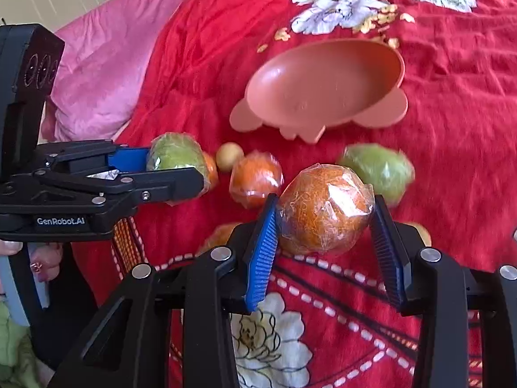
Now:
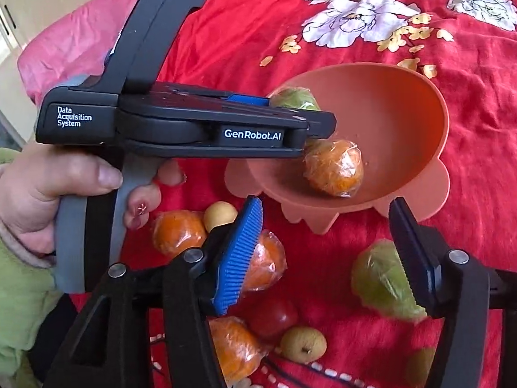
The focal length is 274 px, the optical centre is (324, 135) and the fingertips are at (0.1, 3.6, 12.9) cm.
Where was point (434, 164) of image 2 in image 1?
[394, 91]
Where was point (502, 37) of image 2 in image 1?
[456, 15]
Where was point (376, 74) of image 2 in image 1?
[349, 46]
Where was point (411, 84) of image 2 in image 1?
[376, 49]
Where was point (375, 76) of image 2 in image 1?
[349, 47]
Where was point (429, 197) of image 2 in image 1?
[391, 113]
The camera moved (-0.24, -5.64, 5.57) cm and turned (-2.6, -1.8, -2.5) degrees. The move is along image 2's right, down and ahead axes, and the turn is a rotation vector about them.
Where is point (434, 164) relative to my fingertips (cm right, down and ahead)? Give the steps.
In image 1: (394, 91)
Lens distortion: small
With the camera's turn undone = (394, 91) rotated by (2.6, 1.8, 2.5) degrees = (406, 81)
Disparity in y = 81 - 164 = -83 px
Pixels from centre = 81 - 135 = -54 px
Depth = (focal length · move down - pixels from centre · move ahead) / disparity = (274 · (-5.64) - (-54) · 5.57) / (-83) = (-1545.36 - (-300.78)) / (-83) = -1244.58 / (-83) = 15.0 cm
Right of the camera ≈ 6.5 cm
Down from the camera ≈ 1.7 cm
Offset = (right, down, depth) - fingertips = (6.5, 1.7, 15.0) - (0.1, 3.6, 12.9) = (6.4, -1.9, 2.1) cm
Would closing now pinch that exact spot? no
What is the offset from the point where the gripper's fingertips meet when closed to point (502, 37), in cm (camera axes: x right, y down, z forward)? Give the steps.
In image 1: (456, 15)
Lens distortion: too large to triangulate
Estimated depth ≈ 22.9 cm
Right of the camera ≈ 18.7 cm
Down from the camera ≈ -10.2 cm
Offset = (right, down, depth) - fingertips = (18.7, -10.2, 22.9) - (0.1, 3.6, 12.9) = (18.6, -13.8, 10.0) cm
Would closing now pinch that exact spot? no
